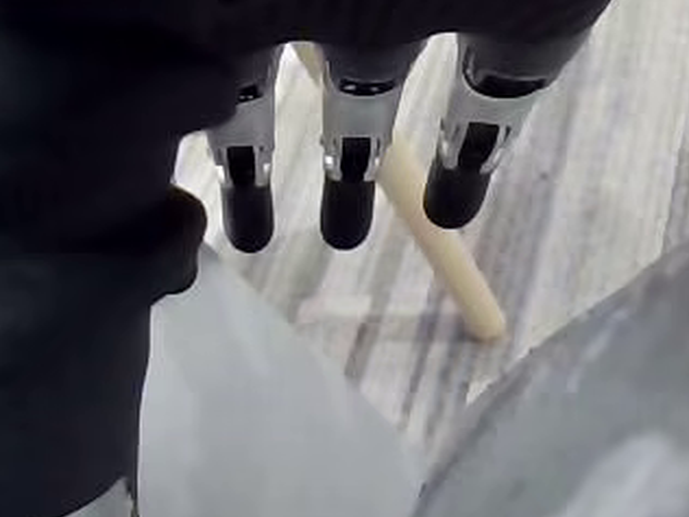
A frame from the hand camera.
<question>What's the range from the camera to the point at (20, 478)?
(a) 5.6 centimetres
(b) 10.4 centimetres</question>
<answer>(a) 5.6 centimetres</answer>
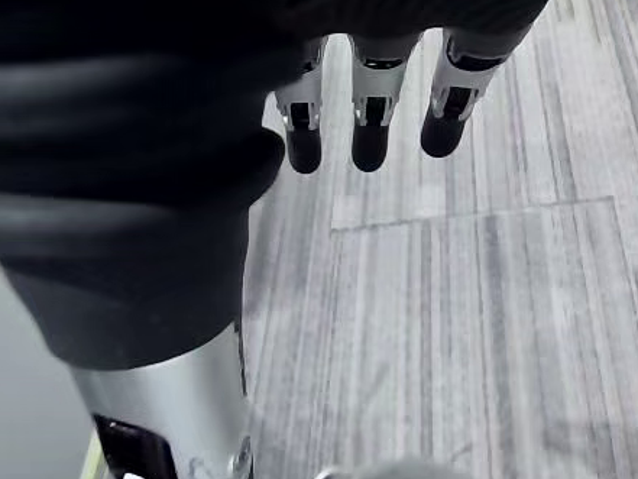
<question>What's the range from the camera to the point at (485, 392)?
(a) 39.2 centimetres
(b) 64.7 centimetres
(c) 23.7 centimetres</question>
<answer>(a) 39.2 centimetres</answer>
